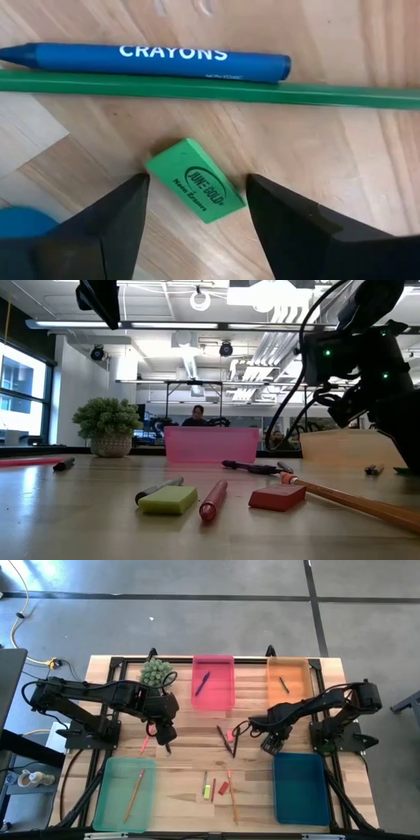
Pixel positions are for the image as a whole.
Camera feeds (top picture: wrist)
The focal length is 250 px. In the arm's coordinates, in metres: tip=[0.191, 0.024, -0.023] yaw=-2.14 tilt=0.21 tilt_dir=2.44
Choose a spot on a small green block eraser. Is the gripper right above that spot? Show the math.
Small green block eraser: pixel (193, 190)
Spot straight below the gripper: (199, 183)
Offset right in the picture ≈ -0.003 m
Offset up in the picture ≈ 0.004 m
Picture right, in the arm's axes = (cos(yaw), sin(yaw)) = (cos(-2.14), sin(-2.14)) = (-0.539, -0.842)
Picture up, in the arm's axes = (-sin(yaw), cos(yaw)) = (0.842, -0.539)
Move = offset right × picture right + offset up × picture up = -0.003 × (-0.539, -0.842) + 0.004 × (0.842, -0.539) = (0.005, 0.000) m
Target = tip + move = (0.191, 0.024) + (0.005, 0.000) = (0.196, 0.024) m
Distance to move = √(0.005² + 0.000²) = 0.005 m
Lined up (within 0.02 m)? 0.005 < 0.02, so yes
